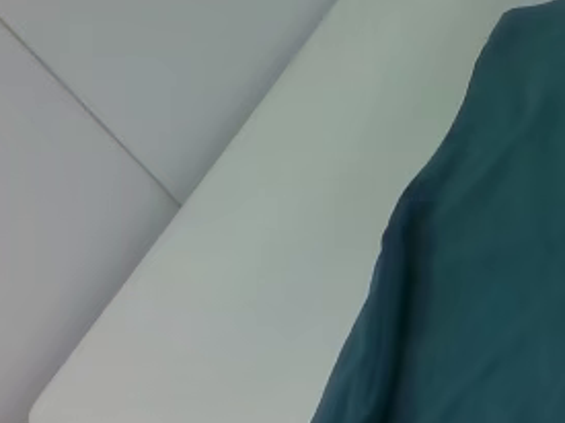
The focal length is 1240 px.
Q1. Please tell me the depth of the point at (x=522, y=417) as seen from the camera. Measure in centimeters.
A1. 47.7 centimeters

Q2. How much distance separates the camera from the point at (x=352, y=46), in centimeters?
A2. 101.9 centimeters

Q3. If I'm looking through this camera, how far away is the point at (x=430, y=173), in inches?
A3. 27.5 inches

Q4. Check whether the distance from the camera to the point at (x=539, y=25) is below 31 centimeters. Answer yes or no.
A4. no

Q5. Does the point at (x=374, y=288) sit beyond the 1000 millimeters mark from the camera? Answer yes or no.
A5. no

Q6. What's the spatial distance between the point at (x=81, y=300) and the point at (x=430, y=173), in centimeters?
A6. 37.6 centimeters

